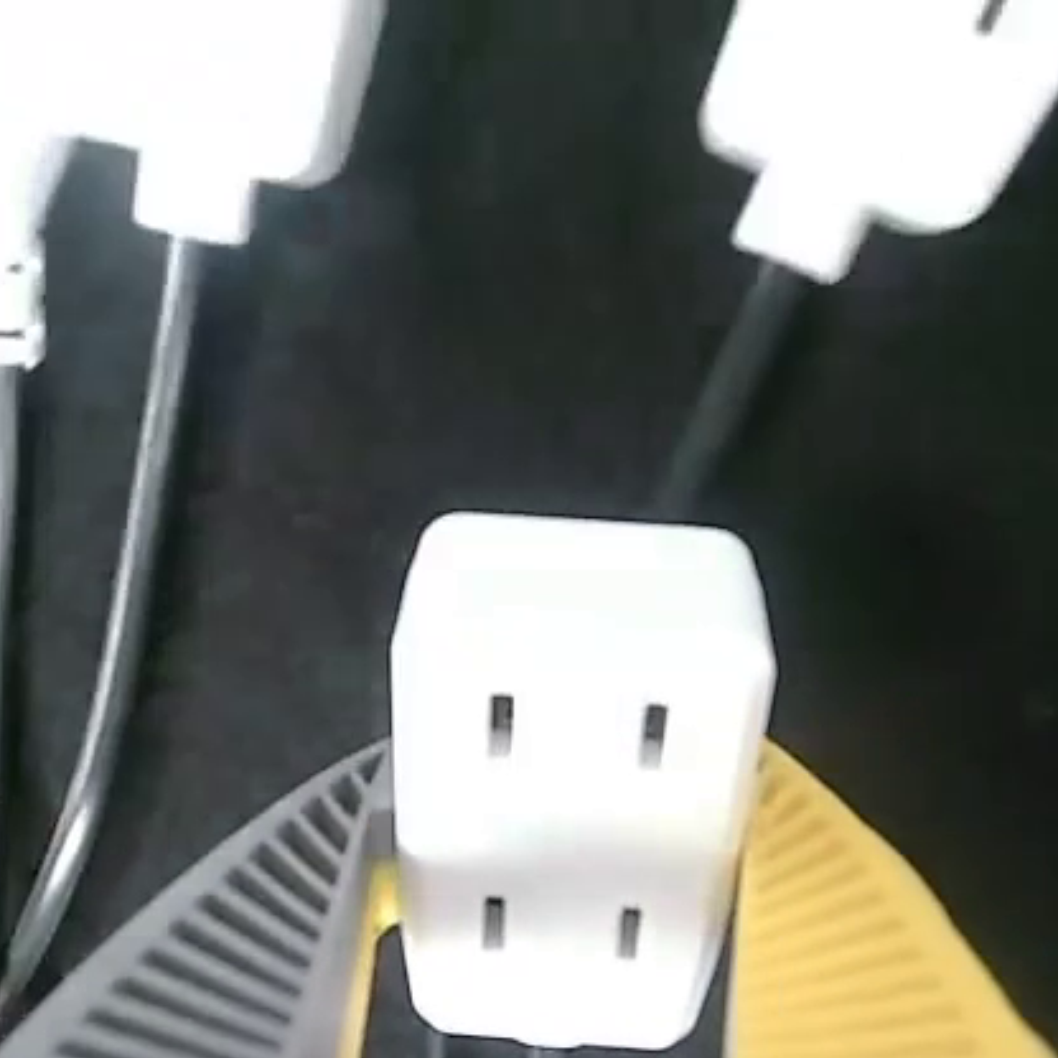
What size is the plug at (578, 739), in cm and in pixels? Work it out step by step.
True size ≈ 5.6 cm
Opposite edges: (562, 1047), (590, 521)
Size in pixels = √((590 − 562)² + (1047 − 521)²) = 527 px
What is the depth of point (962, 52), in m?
0.108
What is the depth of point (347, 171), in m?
0.137
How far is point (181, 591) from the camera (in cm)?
15.0
